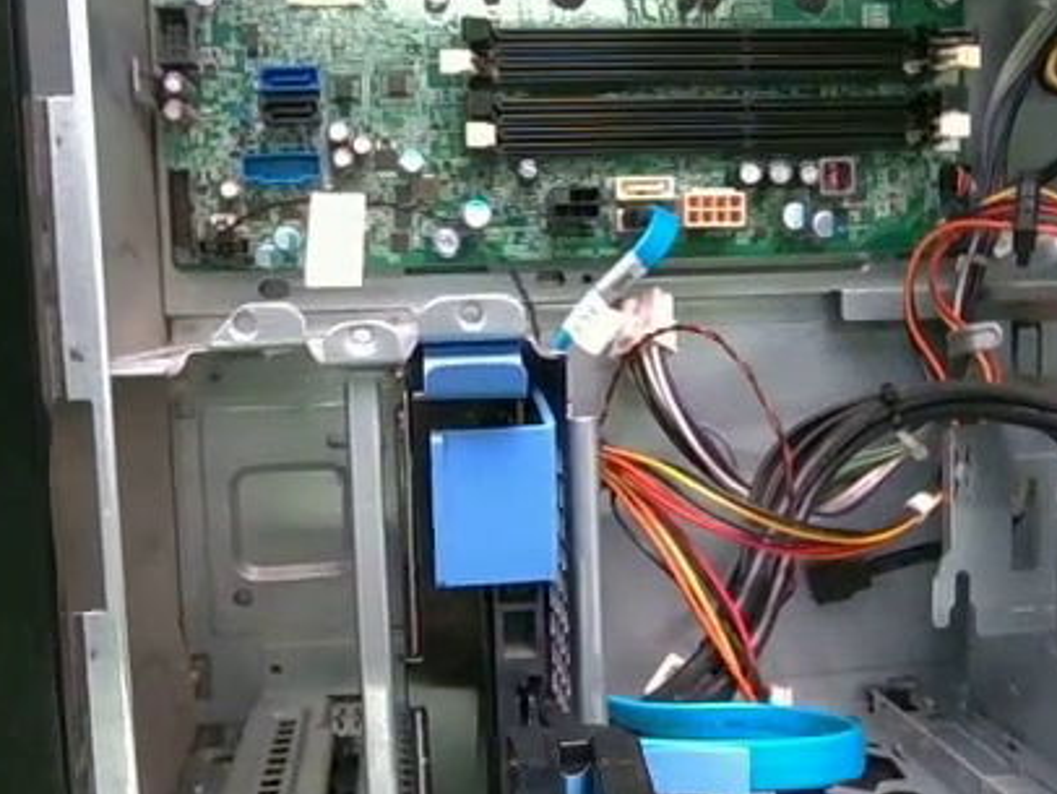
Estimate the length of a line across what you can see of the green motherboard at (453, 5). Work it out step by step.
Physical size: about 24.1 cm
Edges: (154, 5), (961, 5)
Size in the image = 961 - 154 = 807 px
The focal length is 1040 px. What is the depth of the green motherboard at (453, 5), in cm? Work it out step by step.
Depth = focal length * physical size / size in the image = 1040 * 24.1 / 807 = 31.1 cm
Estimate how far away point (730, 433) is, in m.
0.33
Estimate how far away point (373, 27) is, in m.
0.30
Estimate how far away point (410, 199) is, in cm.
30.4
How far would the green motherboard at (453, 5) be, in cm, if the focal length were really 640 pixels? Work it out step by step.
Depth = focal length * physical size / size in the image = 640 * 24.1 / 807 = 19.1 cm
